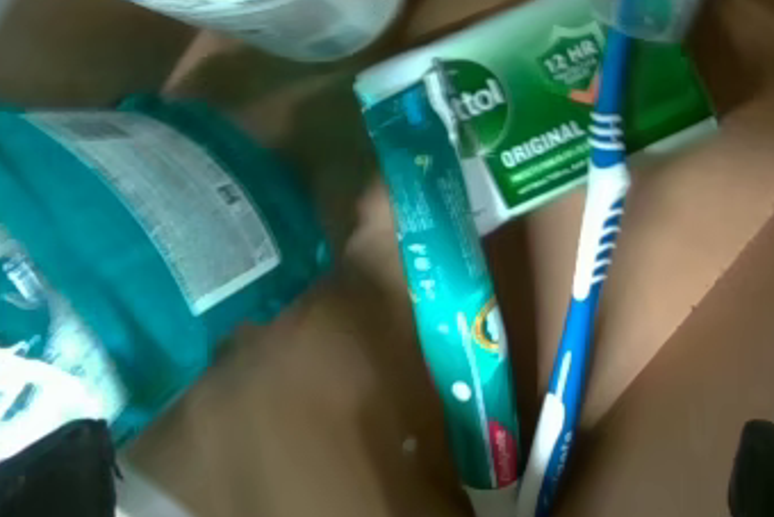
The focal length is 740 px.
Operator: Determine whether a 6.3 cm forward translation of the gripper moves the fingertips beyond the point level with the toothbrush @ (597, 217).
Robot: no
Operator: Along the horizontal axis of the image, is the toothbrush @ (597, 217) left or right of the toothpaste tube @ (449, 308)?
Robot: right
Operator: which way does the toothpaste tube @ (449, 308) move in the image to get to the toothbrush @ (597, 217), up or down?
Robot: up
